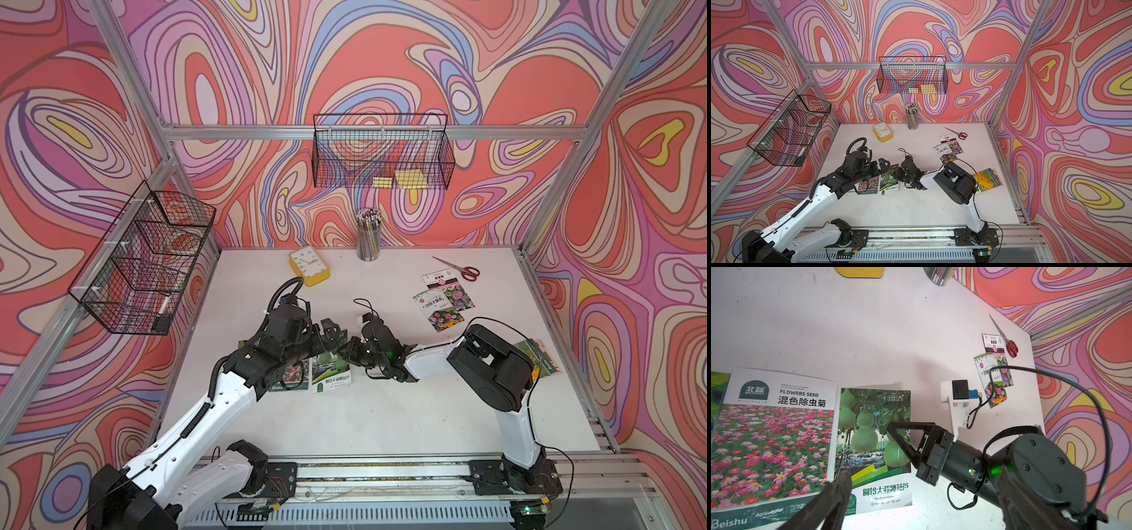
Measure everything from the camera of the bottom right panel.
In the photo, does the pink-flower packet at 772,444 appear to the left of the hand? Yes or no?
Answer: Yes.
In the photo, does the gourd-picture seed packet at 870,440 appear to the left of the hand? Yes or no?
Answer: Yes.
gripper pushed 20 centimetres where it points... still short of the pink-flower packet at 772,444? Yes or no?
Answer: No.
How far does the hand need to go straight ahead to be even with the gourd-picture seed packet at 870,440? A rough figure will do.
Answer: 0.12 metres along the approach axis.
